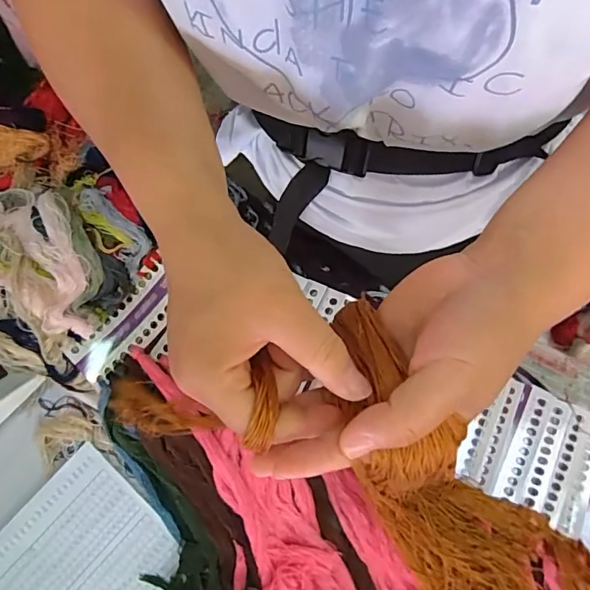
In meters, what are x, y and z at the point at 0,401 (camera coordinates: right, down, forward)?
(-0.380, 0.135, 0.622)

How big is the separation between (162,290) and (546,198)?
0.51 metres

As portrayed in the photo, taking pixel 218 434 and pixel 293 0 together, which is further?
pixel 218 434

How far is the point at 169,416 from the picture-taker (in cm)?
57.3

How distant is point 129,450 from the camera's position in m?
0.61

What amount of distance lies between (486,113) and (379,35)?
8.1 centimetres

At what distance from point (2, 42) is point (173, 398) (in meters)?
1.26

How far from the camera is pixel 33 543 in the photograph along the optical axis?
24.42 inches

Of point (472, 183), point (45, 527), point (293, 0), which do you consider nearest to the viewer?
point (293, 0)

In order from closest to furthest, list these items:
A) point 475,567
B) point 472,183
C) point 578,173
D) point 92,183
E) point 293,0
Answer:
point 293,0
point 578,173
point 472,183
point 475,567
point 92,183

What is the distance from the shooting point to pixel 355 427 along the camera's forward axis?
0.700ft

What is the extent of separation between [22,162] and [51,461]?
0.43 m

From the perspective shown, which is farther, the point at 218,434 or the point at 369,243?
the point at 218,434

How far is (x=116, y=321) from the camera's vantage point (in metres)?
0.64

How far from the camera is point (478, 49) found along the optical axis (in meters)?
0.20

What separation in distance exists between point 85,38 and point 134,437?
482 millimetres

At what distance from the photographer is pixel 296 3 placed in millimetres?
208

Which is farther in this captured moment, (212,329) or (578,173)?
(578,173)

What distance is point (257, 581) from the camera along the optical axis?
0.58 metres

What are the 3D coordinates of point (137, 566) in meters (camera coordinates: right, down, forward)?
(-0.199, 0.340, 0.618)

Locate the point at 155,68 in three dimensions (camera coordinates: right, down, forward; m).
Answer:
(-0.080, -0.132, 0.268)

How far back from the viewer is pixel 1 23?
127.6 cm

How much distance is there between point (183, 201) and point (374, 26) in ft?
0.39
